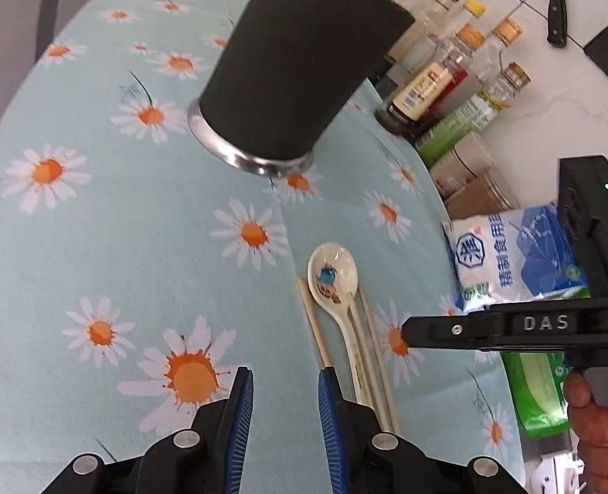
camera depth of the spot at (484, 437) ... 9.4in
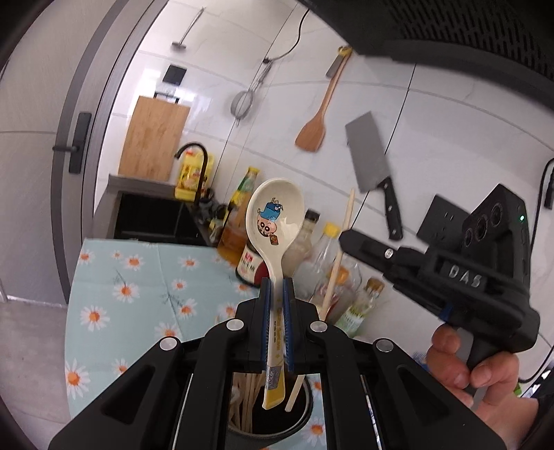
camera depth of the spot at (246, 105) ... 31.1in
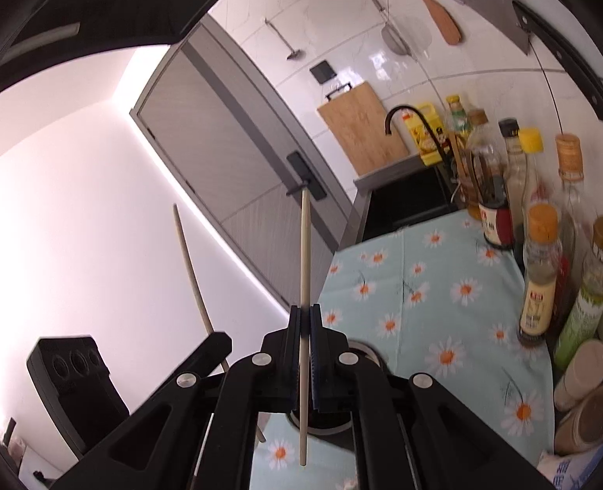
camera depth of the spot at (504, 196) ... 11.3in
